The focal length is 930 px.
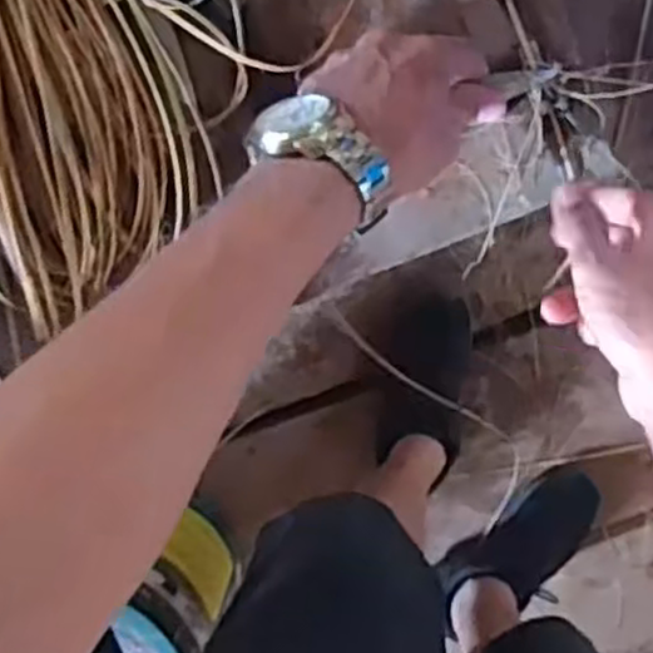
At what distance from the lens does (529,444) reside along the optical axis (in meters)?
1.289

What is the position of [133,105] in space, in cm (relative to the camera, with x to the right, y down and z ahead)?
(-10.4, -12.1, 50.4)

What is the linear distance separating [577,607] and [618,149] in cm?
83.3

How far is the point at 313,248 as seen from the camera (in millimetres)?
399

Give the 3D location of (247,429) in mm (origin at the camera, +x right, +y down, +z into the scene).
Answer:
(-100, 131, 1296)

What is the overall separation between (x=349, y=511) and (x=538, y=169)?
417mm

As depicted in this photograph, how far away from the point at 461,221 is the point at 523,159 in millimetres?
61

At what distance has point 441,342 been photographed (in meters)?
1.245

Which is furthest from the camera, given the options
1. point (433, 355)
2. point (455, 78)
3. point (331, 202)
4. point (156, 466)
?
point (433, 355)

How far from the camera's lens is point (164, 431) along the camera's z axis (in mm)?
337

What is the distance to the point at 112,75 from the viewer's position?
1.651 ft

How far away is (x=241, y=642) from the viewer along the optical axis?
0.674 m

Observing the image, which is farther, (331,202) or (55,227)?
(55,227)

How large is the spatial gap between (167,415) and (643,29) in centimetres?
35.6

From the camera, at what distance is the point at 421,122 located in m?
0.434

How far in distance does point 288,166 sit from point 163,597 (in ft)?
2.510

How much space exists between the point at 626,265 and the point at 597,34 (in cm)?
16.6

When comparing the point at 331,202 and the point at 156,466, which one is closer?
the point at 156,466

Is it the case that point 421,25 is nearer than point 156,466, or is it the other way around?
point 156,466

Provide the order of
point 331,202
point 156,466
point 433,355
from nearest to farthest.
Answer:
point 156,466, point 331,202, point 433,355

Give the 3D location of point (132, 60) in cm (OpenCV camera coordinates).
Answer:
(-10.5, -14.5, 49.9)

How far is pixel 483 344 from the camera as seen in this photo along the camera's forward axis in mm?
1250

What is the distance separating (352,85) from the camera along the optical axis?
447 millimetres
